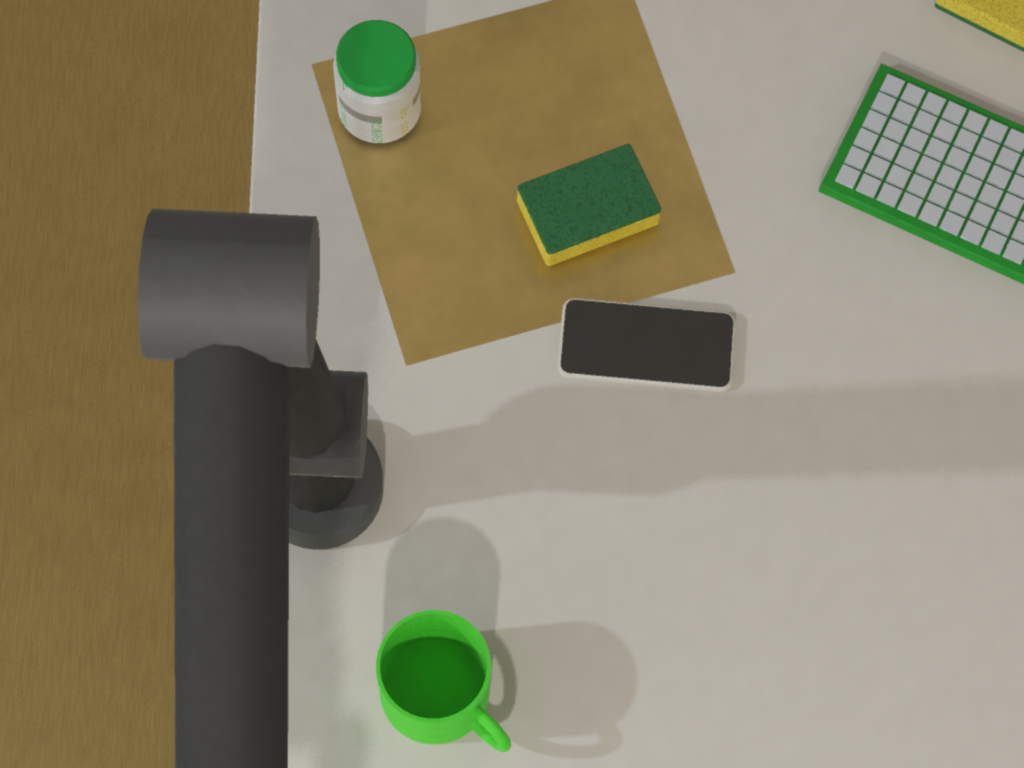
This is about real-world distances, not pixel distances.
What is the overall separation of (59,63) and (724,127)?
3.651 feet

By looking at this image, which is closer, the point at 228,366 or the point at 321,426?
the point at 228,366

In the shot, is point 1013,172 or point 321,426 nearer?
point 321,426

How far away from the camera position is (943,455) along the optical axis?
1.903 meters

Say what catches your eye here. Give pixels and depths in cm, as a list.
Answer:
- mug (437, 680): 182.8 cm
- sponge (588, 204): 193.8 cm

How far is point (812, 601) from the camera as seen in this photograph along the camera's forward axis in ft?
6.100

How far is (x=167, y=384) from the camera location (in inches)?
105.90

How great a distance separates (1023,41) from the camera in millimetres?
2014

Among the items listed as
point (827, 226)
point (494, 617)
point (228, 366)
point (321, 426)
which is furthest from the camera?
point (827, 226)

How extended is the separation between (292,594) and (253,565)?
64.1cm

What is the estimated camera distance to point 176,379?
1211mm

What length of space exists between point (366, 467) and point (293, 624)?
13.6cm

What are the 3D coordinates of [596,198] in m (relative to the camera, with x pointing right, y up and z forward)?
(0.070, 0.153, 1.940)

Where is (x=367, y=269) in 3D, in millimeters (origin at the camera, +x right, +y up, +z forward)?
(-120, 95, 1948)

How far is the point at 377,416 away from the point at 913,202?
482mm

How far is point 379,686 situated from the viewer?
5.730 feet

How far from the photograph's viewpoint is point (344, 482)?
1805 millimetres

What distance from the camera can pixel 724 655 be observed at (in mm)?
1843
